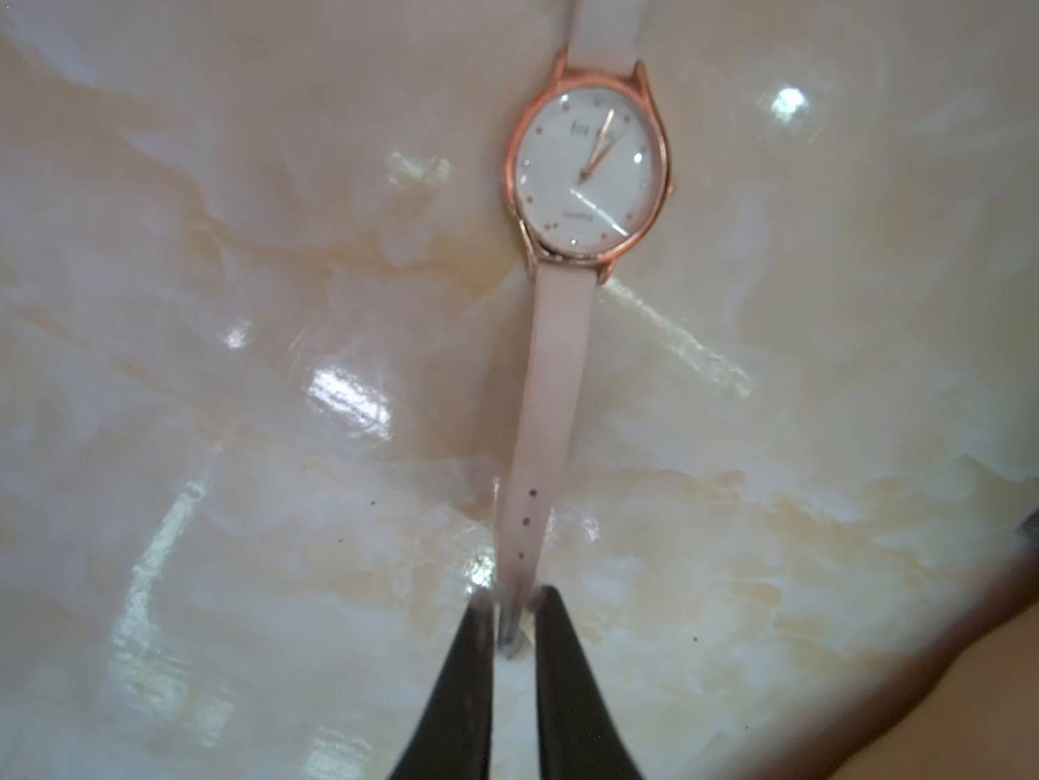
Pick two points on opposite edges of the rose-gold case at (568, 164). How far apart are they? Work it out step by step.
Physical size ≈ 3.1 cm
Edges: (505, 159), (670, 174)
Size in pixels = √((670 - 505)² + (174 - 159)²) = 166 px
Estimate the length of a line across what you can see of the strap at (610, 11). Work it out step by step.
Physical size ≈ 1.2 cm
Edges: (575, 6), (641, 17)
Size in pixels = √((641 - 575)² + (17 - 6)²) = 67 px
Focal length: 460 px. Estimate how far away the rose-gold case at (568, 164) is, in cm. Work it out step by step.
Depth = focal length · physical size / size in pixels = 460 · 3.1 / 166 = 8.6 cm
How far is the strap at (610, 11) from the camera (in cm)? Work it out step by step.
Depth = focal length · physical size / size in pixels = 460 · 1.2 / 67 = 8.2 cm
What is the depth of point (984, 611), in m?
0.131
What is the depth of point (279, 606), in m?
0.118
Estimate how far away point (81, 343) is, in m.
0.095
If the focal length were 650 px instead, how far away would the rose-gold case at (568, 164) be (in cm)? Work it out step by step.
Depth = focal length · physical size / size in pixels = 650 · 3.1 / 166 = 12.1 cm
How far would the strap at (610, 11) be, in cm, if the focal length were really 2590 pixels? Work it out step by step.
Depth = focal length · physical size / size in pixels = 2590 · 1.2 / 67 = 46.4 cm
